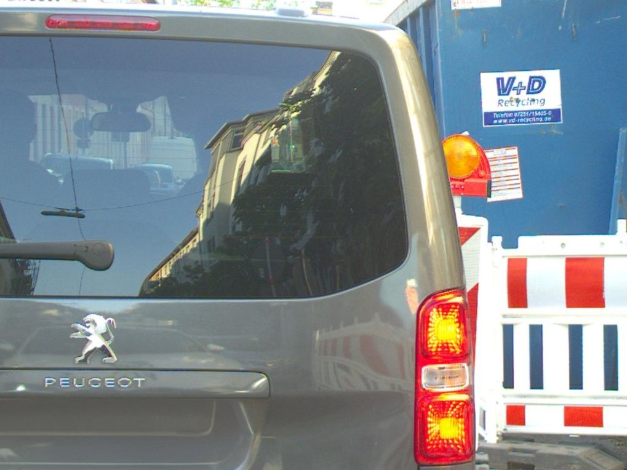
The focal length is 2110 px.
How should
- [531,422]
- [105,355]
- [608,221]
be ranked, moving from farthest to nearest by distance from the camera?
[608,221]
[531,422]
[105,355]

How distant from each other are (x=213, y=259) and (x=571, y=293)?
5794 mm

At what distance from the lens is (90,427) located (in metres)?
4.78

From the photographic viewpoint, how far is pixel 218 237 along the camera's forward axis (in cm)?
481

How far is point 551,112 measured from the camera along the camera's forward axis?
1167cm

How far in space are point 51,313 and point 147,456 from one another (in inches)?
15.0

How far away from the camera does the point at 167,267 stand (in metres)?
4.75

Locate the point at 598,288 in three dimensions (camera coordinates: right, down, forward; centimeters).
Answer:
(140, 26, 1034)

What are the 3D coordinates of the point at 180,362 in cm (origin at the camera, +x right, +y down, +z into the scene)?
(-30, 28, 473)

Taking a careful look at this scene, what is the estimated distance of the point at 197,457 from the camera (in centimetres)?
476

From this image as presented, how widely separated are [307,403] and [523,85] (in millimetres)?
7174

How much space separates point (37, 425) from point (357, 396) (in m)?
0.72

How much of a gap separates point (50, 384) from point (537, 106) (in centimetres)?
727

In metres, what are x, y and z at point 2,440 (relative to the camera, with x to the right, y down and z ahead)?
(-0.69, 0.45, 4.75)

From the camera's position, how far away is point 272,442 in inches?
185

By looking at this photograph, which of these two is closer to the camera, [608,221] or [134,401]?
[134,401]

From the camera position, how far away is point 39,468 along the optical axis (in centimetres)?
466

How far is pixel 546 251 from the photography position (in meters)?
10.0

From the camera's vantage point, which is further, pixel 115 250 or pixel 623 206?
pixel 623 206

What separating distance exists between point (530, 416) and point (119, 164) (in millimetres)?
5843

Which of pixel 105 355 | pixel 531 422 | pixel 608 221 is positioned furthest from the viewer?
pixel 608 221

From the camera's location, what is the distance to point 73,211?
477 cm

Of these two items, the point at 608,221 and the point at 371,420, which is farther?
the point at 608,221
